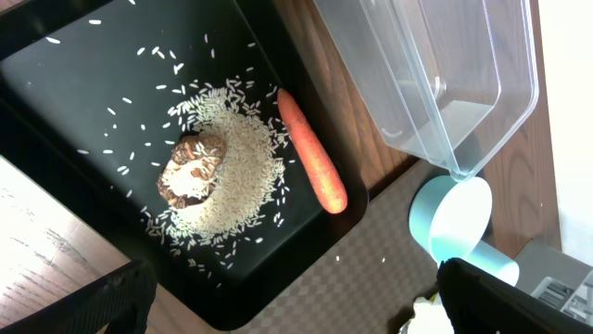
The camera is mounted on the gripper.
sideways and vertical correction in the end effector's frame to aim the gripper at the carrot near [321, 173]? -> To center the carrot near [321, 173] on the tool axis, the gripper moves 2 centimetres to the right and 6 centimetres down.
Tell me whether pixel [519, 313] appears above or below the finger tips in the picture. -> In the picture, pixel [519, 313] is below the finger tips.
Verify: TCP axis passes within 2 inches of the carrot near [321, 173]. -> no
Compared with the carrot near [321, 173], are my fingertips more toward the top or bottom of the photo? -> The fingertips are nearer the bottom of the photo than the carrot near [321, 173].
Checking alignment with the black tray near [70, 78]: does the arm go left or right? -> The answer is left.
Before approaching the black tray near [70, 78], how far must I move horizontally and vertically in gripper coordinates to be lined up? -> Shift 15 centimetres to the left and 4 centimetres up.
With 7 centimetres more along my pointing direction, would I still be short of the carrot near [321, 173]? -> yes
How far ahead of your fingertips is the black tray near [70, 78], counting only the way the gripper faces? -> Still 13 centimetres.
